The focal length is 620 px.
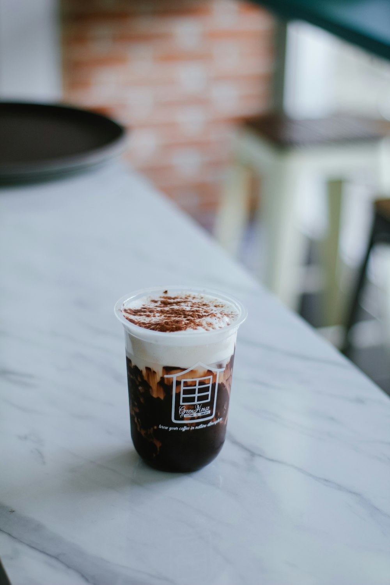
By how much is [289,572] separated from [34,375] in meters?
0.37

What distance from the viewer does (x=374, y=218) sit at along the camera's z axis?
1689 millimetres

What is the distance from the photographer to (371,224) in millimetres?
1727

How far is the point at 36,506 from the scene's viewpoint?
21.2 inches

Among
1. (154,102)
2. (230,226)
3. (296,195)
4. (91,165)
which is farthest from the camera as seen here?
(154,102)

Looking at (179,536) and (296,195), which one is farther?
(296,195)

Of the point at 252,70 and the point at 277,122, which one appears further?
the point at 252,70

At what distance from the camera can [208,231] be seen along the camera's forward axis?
312cm

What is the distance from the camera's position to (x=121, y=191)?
1244mm

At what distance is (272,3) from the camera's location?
1842 millimetres

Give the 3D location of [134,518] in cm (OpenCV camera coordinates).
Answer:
(-5, 19, 53)

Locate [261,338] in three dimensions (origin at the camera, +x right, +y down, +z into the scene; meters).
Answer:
(0.09, 0.06, 0.80)

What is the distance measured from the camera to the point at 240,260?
2.82 m

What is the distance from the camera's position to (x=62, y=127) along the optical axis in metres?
1.42

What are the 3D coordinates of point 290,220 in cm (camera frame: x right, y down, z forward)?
(30, -23, 198)

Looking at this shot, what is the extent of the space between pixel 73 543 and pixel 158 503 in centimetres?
8

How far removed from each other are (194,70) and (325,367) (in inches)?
95.0

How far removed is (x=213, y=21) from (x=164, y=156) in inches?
25.3

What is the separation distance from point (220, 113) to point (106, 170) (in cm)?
179

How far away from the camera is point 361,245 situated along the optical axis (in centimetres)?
292

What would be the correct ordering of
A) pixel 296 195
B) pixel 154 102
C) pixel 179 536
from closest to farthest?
1. pixel 179 536
2. pixel 296 195
3. pixel 154 102

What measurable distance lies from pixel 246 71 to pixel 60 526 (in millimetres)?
2765

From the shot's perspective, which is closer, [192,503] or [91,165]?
[192,503]
